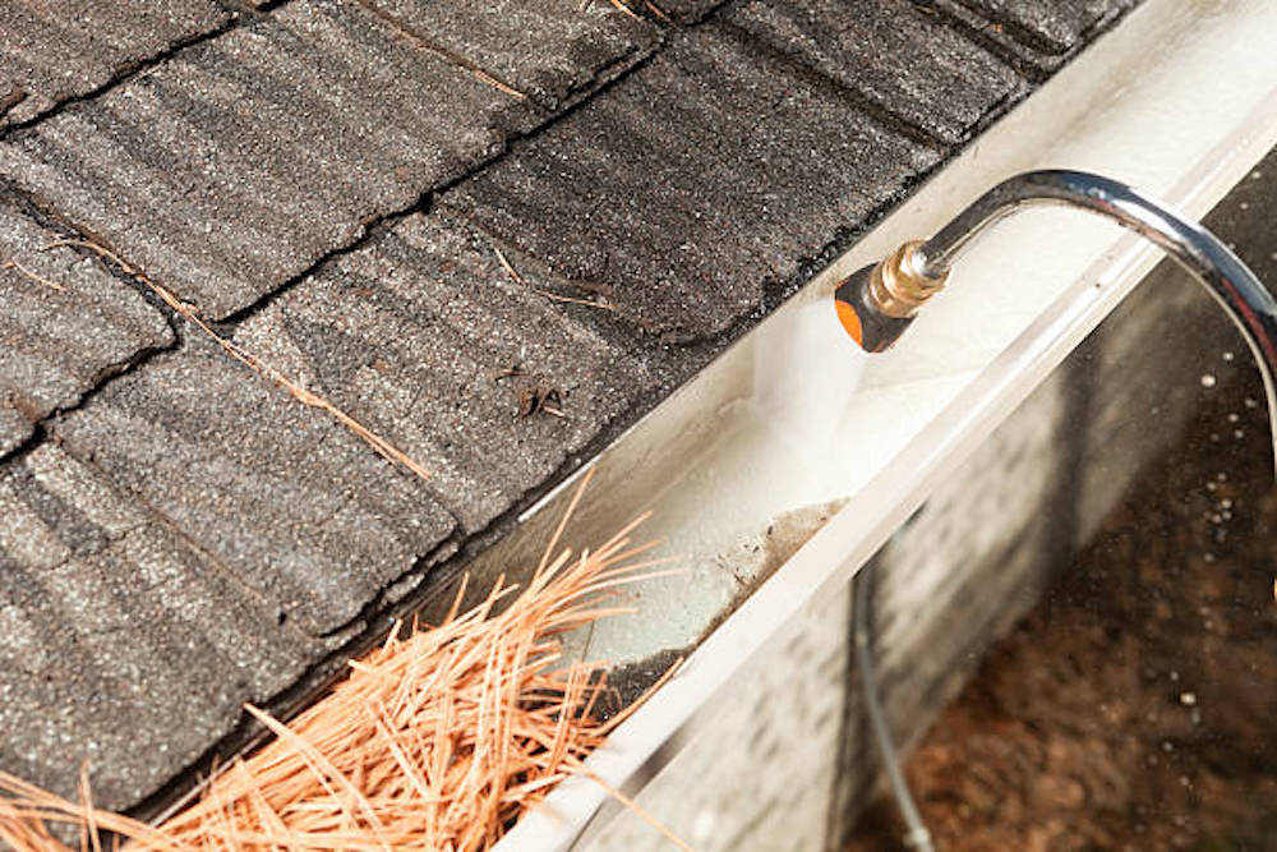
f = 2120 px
From the image, estimate how long the dried pine needle @ (252,359) really is. Give it in cm. Roughly is fine.
Answer: About 19 cm.
Estimate the distance between the camera and the dried pine needle @ (252,359). Give it in cm. Roughly is fine.
Answer: About 92 cm.
